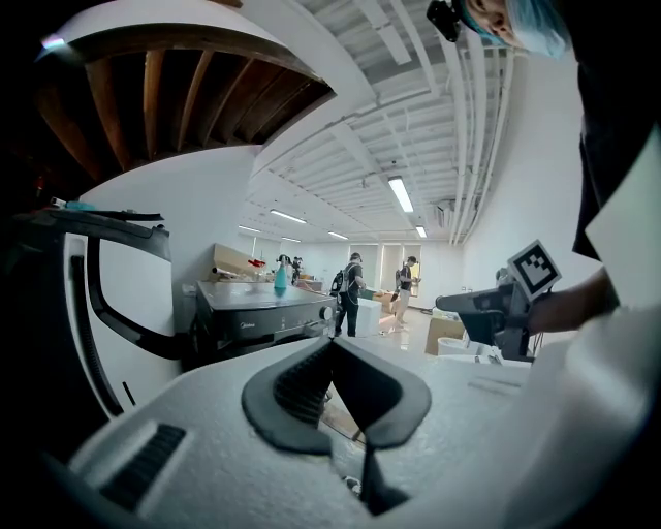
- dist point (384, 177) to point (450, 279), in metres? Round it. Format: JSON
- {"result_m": 4.5}
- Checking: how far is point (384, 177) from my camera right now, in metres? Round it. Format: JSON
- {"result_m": 2.3}
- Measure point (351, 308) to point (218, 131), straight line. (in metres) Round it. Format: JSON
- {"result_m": 3.1}
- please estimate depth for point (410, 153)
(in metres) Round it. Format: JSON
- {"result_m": 1.8}
